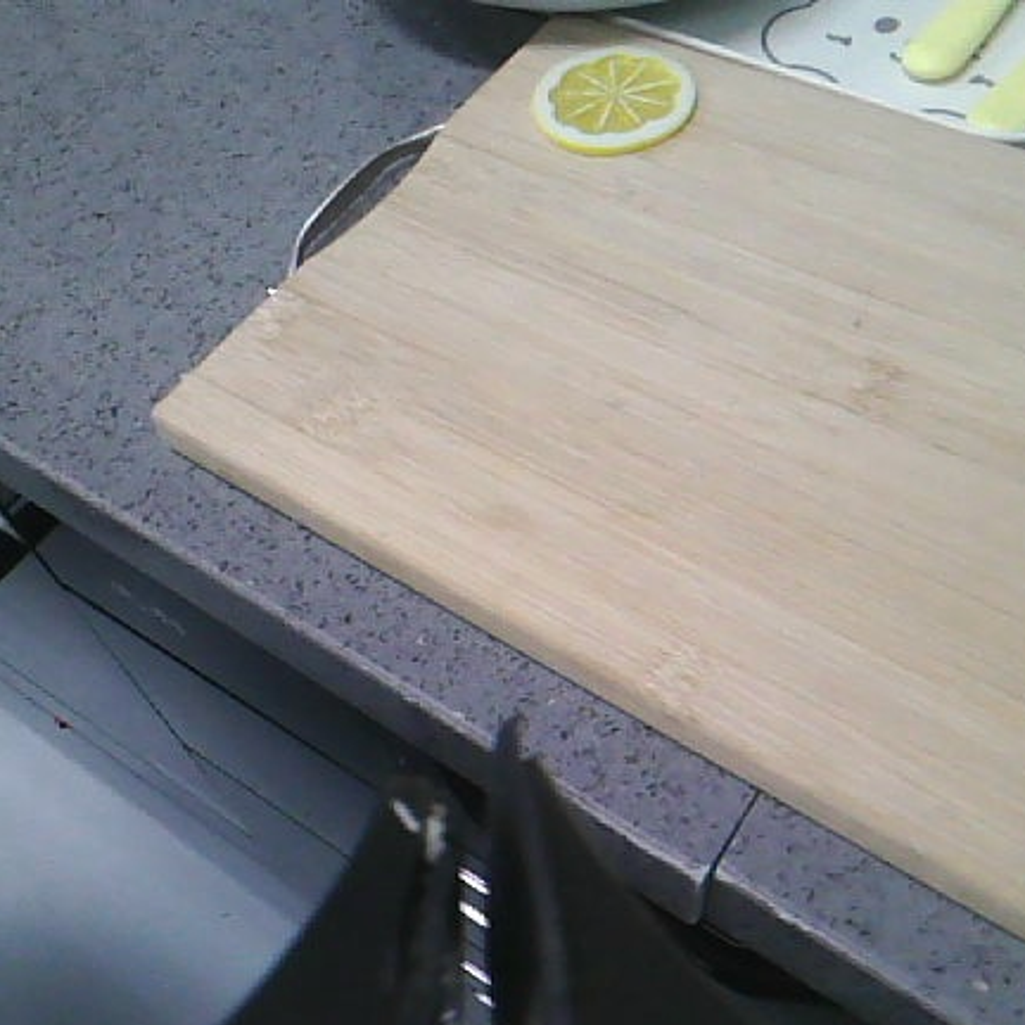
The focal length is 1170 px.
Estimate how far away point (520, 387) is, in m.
0.36
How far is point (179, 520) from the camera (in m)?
0.36
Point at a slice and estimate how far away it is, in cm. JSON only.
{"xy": [608, 100], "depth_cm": 42.3}
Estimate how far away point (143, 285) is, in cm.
42.6
